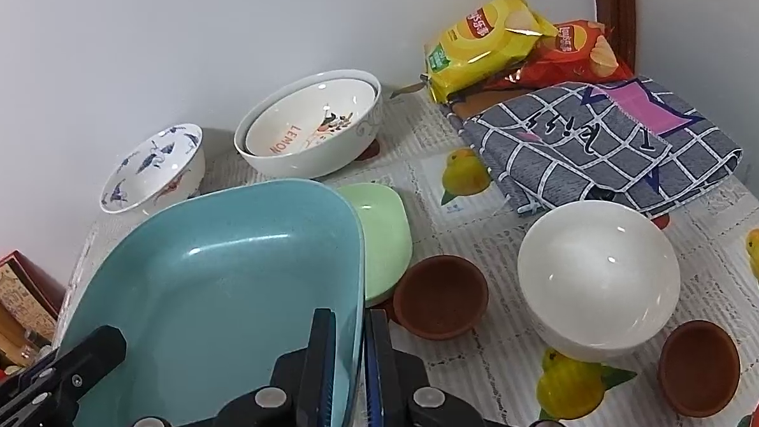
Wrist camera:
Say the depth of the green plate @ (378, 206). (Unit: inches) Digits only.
15.6
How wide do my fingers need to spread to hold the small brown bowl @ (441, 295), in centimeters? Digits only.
7.2
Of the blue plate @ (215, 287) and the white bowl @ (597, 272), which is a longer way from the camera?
white bowl
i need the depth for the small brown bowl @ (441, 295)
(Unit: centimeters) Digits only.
30.1
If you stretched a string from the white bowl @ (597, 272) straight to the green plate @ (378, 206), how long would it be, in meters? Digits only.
0.219
